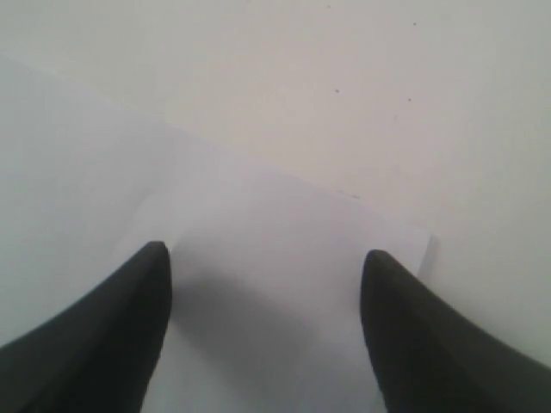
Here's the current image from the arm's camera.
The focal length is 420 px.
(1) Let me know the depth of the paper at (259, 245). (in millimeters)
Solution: approx. 131 millimeters
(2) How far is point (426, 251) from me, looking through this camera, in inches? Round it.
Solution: approx. 5 inches
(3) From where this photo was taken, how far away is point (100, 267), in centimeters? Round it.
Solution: approx. 13 centimeters
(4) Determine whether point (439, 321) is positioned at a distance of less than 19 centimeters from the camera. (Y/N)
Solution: Y
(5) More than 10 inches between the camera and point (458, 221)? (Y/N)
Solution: N
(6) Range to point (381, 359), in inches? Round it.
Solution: approx. 4 inches
